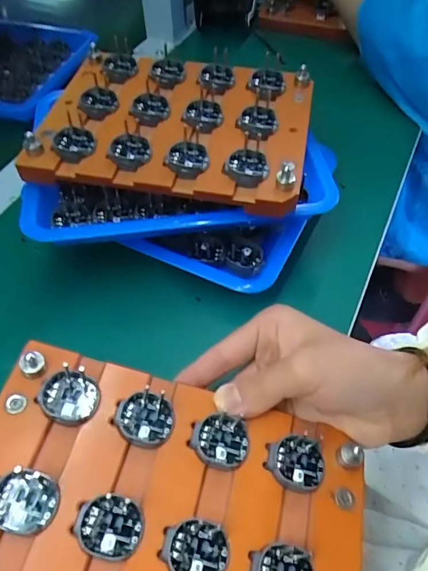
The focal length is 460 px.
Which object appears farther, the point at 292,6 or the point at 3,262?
the point at 292,6

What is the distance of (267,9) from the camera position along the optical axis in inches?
21.56

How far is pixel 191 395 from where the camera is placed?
247 millimetres

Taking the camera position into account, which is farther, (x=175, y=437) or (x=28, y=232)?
(x=28, y=232)

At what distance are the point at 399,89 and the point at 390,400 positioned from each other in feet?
1.106

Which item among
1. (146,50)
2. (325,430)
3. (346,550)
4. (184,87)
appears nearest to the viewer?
(346,550)

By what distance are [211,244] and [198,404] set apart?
5.56 inches

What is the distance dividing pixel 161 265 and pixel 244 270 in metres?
0.060

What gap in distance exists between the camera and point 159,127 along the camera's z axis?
33.1cm

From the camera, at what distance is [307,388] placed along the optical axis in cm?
23.0

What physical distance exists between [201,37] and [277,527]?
1.785ft

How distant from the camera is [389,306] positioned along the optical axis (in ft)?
3.073

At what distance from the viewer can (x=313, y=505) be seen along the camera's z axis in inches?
8.89

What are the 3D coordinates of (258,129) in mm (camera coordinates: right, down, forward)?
(31, -109, 320)

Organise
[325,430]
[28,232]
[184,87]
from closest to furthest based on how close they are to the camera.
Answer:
[325,430]
[28,232]
[184,87]

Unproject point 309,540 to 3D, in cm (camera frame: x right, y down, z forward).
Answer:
(4.5, 12.1, 21.7)

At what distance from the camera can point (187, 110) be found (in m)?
0.332

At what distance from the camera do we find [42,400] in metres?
0.230

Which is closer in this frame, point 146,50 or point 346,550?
point 346,550

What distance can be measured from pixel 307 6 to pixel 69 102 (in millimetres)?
349

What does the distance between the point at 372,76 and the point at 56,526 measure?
47.8 centimetres

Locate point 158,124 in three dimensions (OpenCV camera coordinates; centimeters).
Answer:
(-4.0, -11.7, 33.2)

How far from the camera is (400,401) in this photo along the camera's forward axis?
23.6 centimetres
